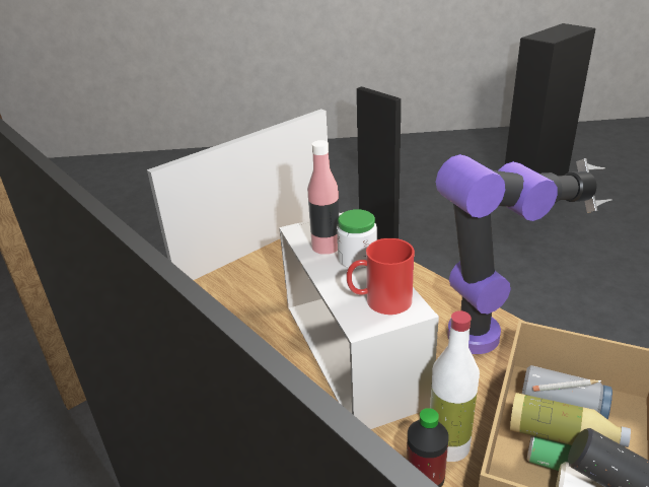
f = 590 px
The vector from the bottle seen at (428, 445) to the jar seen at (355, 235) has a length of 39.5 cm.
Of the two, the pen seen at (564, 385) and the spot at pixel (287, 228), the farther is the spot at pixel (287, 228).
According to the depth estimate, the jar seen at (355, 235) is 111.8 cm from the camera.
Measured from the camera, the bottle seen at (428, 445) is 94.3 cm away.
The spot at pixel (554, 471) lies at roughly 102.0 cm from the camera.
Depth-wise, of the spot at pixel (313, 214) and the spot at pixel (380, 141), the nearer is the spot at pixel (313, 214).
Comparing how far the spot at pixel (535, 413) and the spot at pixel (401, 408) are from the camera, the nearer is the spot at pixel (535, 413).
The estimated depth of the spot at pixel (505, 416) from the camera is 112.4 cm.
